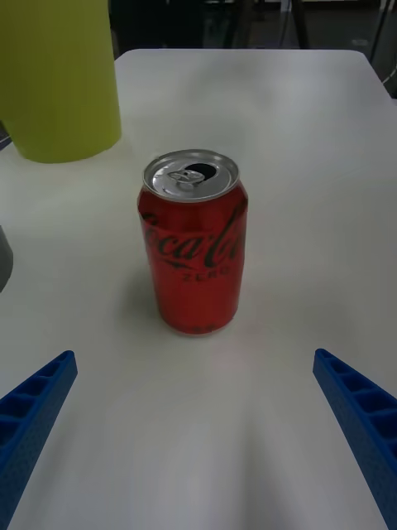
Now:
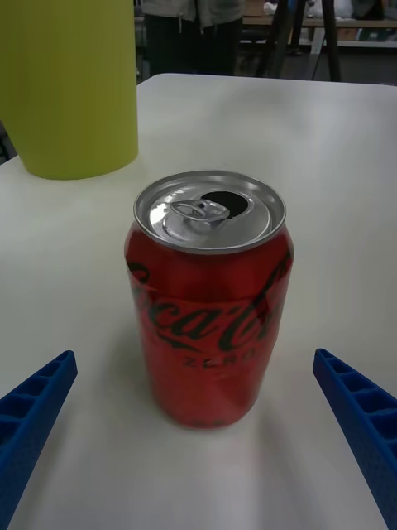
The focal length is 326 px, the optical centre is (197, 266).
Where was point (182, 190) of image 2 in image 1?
[172, 164]
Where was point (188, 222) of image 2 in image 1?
[178, 184]
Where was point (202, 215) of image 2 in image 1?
[187, 179]
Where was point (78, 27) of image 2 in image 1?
[62, 25]
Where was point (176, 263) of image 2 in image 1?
[174, 210]
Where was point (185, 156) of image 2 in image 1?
[165, 133]
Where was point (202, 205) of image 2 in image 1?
[186, 173]
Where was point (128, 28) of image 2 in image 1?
[105, 20]
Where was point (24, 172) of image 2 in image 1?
[22, 158]
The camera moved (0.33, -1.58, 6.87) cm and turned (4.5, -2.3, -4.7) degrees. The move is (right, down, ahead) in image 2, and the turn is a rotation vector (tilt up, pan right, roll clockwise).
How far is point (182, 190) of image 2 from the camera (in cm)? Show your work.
Same point in image 1: (172, 164)
Lens distortion: small
Corrected for the turn = (172, 164) rotated by (-4.5, 2.3, 4.7) degrees = (193, 190)
Parallax in x = 193 - 182 = 11 px
Pixels from centre = 193 - 197 = -4 px
Depth = (focal length · move right - pixels from centre · move ahead) / parallax = (326 · 0.33 - (-4) · 6.87) / 11 = (107.58 - (-27.48)) / 11 = 135.06 / 11 = 12.3 cm
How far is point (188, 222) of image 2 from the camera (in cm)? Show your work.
Same point in image 1: (178, 184)
Lens distortion: small
Corrected for the turn = (178, 184) rotated by (-4.5, 2.3, 4.7) degrees = (197, 210)
Parallax in y = 210 - 222 = -12 px
Pixels from centre = 210 - 266 = -56 px
Depth = (focal length · move down - pixels from centre · move ahead) / parallax = (326 · (-1.58) - (-56) · 6.87) / (-12) = (-515.08 - (-384.72)) / (-12) = -130.36 / (-12) = 10.9 cm
